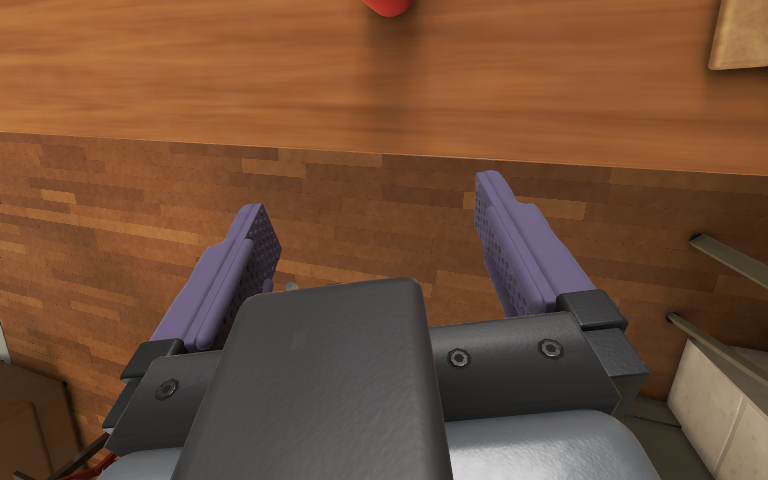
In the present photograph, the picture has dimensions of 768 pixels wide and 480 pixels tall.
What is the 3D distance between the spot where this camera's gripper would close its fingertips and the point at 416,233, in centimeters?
123.3

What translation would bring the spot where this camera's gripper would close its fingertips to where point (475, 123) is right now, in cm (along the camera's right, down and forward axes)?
(10.7, -11.6, 21.4)

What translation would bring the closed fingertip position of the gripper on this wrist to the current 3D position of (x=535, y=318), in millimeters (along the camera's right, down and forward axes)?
(38, 29, -86)

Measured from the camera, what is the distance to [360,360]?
4.5 centimetres

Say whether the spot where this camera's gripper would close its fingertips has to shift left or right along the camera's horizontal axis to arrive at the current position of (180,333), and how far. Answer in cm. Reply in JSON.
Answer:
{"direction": "left", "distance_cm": 5.2}

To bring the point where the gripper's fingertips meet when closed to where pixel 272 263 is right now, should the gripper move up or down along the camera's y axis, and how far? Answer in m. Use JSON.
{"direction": "down", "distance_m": 0.023}

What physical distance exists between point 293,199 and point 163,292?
1066 millimetres

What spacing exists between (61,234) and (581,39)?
2808mm

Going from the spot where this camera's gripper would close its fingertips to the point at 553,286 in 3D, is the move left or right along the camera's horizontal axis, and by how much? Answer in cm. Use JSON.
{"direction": "right", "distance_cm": 5.1}

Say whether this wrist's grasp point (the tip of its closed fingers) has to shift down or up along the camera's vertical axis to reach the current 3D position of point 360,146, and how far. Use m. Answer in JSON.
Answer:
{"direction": "up", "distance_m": 0.104}

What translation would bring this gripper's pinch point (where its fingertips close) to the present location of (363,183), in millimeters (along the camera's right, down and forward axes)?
(-79, -222, 1241)

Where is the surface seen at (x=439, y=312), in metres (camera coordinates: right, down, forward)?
(0.237, 0.309, 1.439)

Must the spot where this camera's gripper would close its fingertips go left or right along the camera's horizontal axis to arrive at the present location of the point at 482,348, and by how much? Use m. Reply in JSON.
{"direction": "right", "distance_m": 0.026}

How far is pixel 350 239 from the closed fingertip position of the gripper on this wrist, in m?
1.332

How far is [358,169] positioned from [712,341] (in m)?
1.271

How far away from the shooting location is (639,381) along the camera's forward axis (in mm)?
71

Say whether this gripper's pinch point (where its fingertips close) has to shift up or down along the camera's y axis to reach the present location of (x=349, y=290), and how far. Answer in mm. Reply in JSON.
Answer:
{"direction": "down", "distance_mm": 21}

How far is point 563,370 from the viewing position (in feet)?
0.203

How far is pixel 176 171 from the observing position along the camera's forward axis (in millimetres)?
1684

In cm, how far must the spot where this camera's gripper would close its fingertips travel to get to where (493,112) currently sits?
27.1
